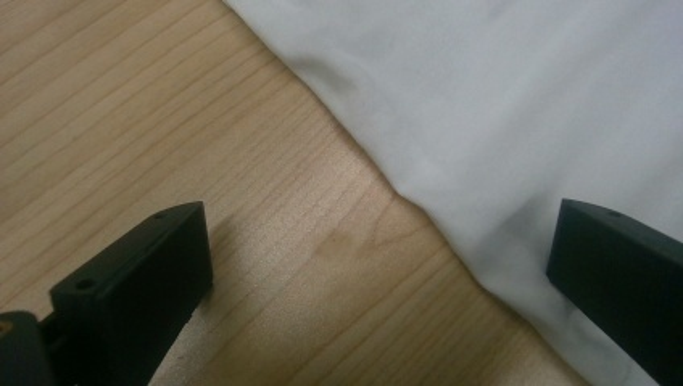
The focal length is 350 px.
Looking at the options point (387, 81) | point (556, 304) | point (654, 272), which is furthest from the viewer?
point (387, 81)

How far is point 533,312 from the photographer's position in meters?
0.095

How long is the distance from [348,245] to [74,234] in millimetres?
80

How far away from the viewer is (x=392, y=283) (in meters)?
0.099

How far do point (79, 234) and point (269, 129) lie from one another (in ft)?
0.208

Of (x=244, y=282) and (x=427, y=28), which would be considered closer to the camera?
(x=244, y=282)

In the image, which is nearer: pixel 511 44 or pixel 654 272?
pixel 654 272

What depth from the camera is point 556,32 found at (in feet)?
0.398

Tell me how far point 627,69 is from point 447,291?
3.91 inches

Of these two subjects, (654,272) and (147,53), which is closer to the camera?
(654,272)

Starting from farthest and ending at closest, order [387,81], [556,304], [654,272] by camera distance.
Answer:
[387,81], [556,304], [654,272]

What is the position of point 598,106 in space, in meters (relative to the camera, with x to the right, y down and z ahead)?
(0.084, -0.028, 0.114)

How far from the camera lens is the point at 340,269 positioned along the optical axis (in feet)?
0.327

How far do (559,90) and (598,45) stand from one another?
0.081 feet

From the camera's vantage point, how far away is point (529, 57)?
0.388ft

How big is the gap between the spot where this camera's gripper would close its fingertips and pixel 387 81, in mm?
44

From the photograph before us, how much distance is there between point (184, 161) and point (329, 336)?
0.068 m

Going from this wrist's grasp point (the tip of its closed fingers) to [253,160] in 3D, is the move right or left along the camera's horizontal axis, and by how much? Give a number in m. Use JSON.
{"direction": "left", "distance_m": 0.037}

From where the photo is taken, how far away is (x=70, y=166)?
0.351 ft

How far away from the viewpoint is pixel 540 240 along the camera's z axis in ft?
0.334

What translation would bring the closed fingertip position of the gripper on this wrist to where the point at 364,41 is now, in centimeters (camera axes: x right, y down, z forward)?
(-0.2, -6.0, 0.6)

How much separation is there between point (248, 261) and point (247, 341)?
0.022m

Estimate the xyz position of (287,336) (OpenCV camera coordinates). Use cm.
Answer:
(-1.5, 3.9, 9.5)

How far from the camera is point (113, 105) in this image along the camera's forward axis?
113mm

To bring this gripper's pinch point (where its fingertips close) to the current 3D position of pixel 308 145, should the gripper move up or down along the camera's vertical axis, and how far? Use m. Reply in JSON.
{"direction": "up", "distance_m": 0.022}

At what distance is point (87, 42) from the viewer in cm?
12.0

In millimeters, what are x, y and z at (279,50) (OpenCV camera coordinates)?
(-21, -48, 118)
